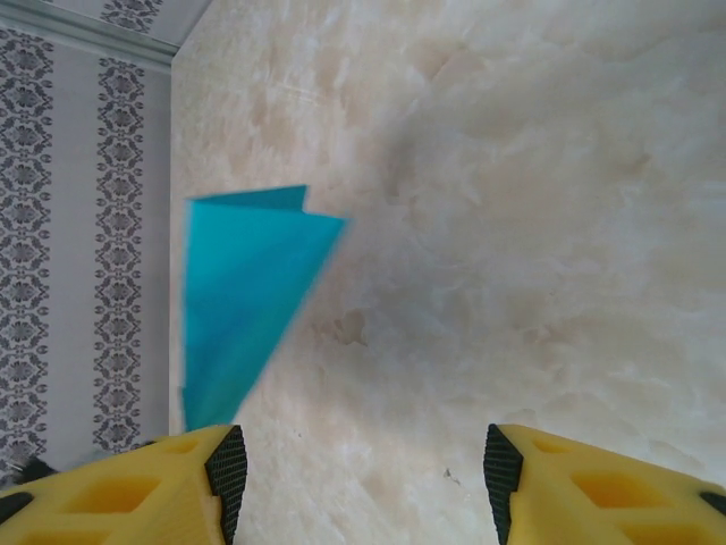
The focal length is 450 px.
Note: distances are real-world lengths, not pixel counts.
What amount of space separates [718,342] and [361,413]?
23.0cm

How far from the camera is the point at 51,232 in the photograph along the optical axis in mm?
694

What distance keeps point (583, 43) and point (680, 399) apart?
16.2 cm

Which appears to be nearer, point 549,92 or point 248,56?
point 549,92

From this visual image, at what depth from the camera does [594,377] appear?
0.659ft

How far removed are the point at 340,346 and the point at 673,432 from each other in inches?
9.02

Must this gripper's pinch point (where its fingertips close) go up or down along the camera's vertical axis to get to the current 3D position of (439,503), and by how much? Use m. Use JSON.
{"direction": "down", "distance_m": 0.104}

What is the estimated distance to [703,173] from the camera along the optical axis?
0.556 feet

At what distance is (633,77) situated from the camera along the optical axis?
0.621 feet

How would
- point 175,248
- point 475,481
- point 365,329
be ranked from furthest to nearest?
point 175,248 → point 365,329 → point 475,481

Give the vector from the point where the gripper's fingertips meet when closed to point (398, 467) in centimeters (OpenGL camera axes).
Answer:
(2.3, -9.3, -20.9)

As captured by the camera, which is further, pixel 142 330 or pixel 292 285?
pixel 142 330

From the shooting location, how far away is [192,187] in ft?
2.166

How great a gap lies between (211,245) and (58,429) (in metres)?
0.677

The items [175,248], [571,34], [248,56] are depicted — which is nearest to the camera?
[571,34]

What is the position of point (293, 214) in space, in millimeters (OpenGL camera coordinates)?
(-34, 30, -215)

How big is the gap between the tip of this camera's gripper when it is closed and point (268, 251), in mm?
138

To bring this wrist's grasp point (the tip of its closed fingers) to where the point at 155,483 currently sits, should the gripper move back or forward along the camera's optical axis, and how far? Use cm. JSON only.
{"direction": "back", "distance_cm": 2.5}

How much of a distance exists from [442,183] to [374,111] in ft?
0.303

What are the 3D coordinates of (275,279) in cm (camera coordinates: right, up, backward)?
(-4.2, -0.1, -21.6)

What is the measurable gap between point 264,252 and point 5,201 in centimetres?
66.9

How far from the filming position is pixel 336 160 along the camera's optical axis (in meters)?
0.365

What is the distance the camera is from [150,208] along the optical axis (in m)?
0.784

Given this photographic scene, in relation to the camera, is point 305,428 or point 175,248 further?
point 175,248

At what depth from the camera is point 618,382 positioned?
19.3 centimetres

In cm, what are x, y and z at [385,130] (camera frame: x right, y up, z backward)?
(1.6, 10.5, -31.8)

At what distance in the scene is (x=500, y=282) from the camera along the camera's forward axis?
0.241m
